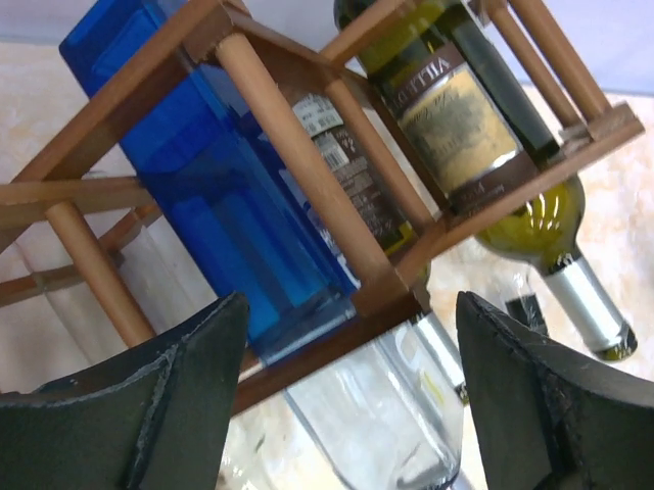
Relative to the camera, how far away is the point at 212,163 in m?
0.177

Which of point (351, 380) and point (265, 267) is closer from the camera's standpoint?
point (265, 267)

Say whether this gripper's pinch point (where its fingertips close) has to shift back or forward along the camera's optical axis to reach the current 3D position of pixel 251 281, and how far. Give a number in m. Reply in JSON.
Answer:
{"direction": "forward", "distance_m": 0.025}

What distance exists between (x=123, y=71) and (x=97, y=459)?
14.2 centimetres

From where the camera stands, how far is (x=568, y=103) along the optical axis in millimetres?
225

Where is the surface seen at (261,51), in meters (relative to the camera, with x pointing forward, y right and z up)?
(0.172, -0.025, 0.075)

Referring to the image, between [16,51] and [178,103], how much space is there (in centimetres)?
27.8

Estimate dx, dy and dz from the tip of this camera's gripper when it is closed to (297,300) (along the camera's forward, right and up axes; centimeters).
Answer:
(2.0, -1.9, -0.2)

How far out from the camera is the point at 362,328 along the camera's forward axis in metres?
0.147

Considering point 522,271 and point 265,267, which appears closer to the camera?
point 265,267

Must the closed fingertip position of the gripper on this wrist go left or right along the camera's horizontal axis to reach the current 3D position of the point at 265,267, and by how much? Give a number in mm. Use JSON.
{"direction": "left", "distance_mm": 32}

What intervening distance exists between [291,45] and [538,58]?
135mm

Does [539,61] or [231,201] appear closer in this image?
[231,201]

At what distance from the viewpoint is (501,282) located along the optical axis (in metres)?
0.444

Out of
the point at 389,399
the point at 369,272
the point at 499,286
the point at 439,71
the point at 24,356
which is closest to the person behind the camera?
the point at 369,272

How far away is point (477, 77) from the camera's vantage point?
24.4 centimetres

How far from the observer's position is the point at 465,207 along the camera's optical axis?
0.252 meters

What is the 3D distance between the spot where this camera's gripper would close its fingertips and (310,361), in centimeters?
2.7

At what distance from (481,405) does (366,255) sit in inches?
2.20

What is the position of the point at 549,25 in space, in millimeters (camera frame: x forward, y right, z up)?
(206, 107, 106)

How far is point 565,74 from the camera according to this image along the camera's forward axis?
0.206m

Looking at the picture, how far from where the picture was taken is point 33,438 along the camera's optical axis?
2.03 inches

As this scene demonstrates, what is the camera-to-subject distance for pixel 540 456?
0.081 m

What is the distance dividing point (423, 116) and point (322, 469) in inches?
10.95

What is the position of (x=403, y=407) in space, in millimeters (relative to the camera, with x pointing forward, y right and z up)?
(214, 38, -80)

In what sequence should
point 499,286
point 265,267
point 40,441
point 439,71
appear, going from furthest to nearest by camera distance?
point 499,286
point 439,71
point 265,267
point 40,441
